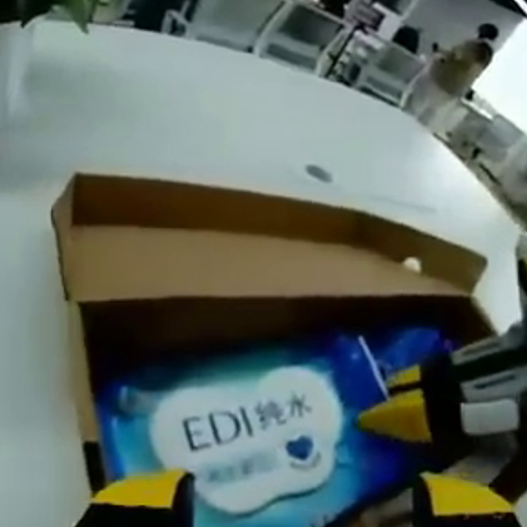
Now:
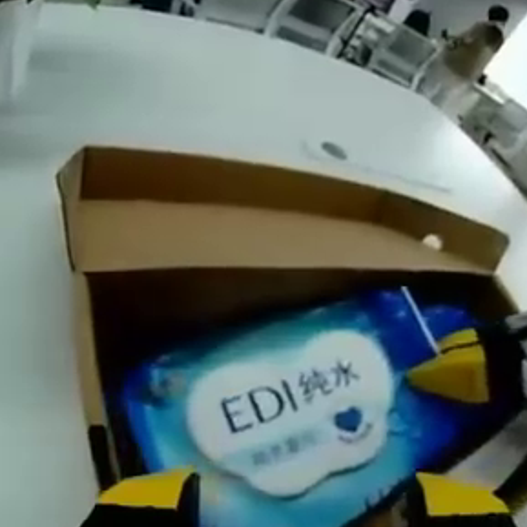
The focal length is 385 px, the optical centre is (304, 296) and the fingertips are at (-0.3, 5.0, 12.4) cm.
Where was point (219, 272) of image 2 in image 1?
[204, 300]
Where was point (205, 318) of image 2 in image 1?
[189, 343]
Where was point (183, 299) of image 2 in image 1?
[168, 325]
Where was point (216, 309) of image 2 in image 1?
[196, 332]
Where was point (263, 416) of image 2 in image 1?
[220, 438]
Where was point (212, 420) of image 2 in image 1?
[173, 437]
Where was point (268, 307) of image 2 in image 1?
[247, 331]
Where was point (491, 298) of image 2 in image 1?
[467, 319]
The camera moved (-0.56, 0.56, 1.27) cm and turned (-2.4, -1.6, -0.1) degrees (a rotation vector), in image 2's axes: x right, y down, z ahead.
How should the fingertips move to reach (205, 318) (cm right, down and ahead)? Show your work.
Match in image 1: (189, 343)
Lens distortion: small
Corrected for the turn = (189, 343) rotated by (2.4, 1.6, 0.1) degrees = (201, 326)
Disparity in y = 326 − 318 = 8 px, too small to triangulate
Depth by eye ≈ 18.4 cm
Right of the camera ≈ -4.9 cm
Down from the camera ≈ 1.0 cm
From the fingertips = (right, down, depth) − fingertips = (-4.9, 1.0, 18.4) − (-0.3, 5.0, 12.4) = (-4.6, -4.0, 6.0) cm
Between the fingers? no
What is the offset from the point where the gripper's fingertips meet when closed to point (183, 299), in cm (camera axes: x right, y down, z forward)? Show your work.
Match in image 1: (168, 325)
Lens distortion: too large to triangulate
Depth by eye ≈ 16.9 cm
Right of the camera ≈ -5.5 cm
Down from the camera ≈ 0.1 cm
From the fingertips = (right, down, depth) − fingertips = (-5.5, 0.1, 16.9) − (-0.3, 5.0, 12.4) = (-5.2, -4.9, 4.5) cm
Between the fingers? no
